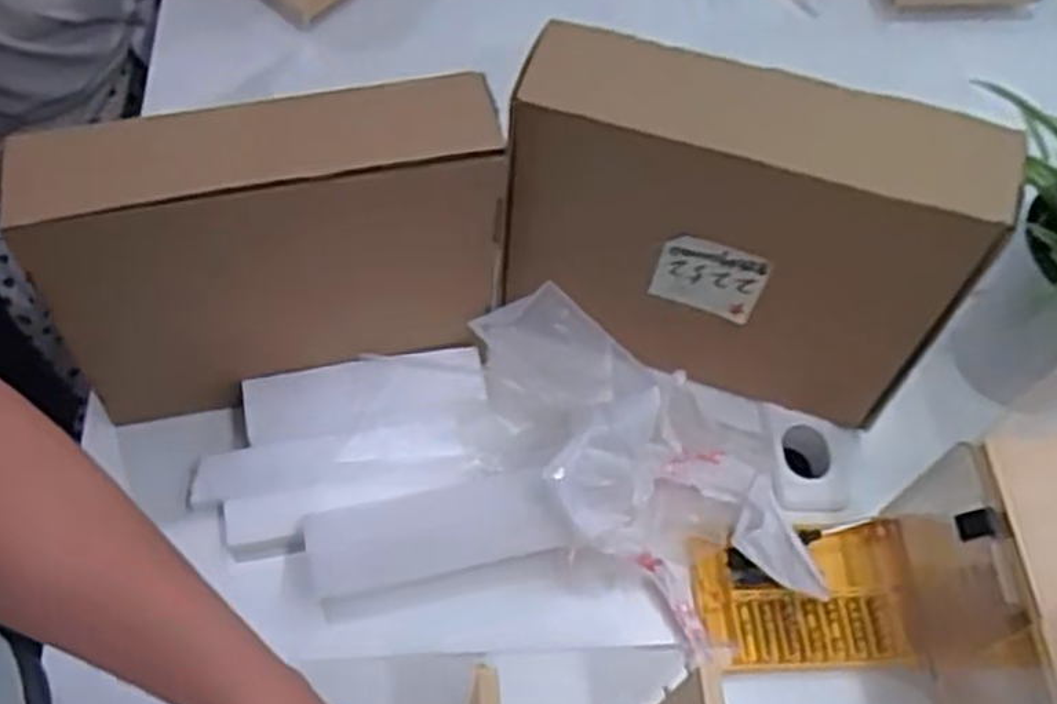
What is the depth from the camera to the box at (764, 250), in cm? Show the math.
Edge pixels: (510, 100), (1006, 244)
Actual size across the line of sight ≈ 39.0 cm
Apparent size = √((1006 - 510)² + (244 - 100)²) = 516 px
Focal length ≈ 1000 px
Depth = focal length · actual size / apparent size = 1000 · 39.0 / 516 = 75.6 cm
